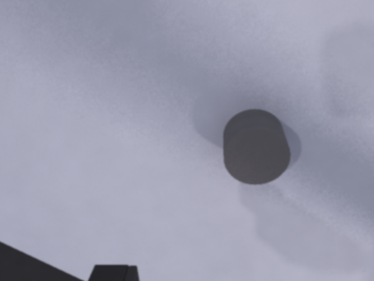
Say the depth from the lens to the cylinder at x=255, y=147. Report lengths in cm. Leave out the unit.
16.5
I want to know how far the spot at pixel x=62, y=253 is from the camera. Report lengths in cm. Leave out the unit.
24.3
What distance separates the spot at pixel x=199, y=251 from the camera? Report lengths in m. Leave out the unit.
0.234
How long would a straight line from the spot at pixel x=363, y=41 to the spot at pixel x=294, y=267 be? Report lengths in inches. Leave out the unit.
6.1
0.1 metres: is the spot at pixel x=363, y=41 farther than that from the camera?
Yes
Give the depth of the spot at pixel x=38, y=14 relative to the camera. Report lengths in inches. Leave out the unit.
6.4
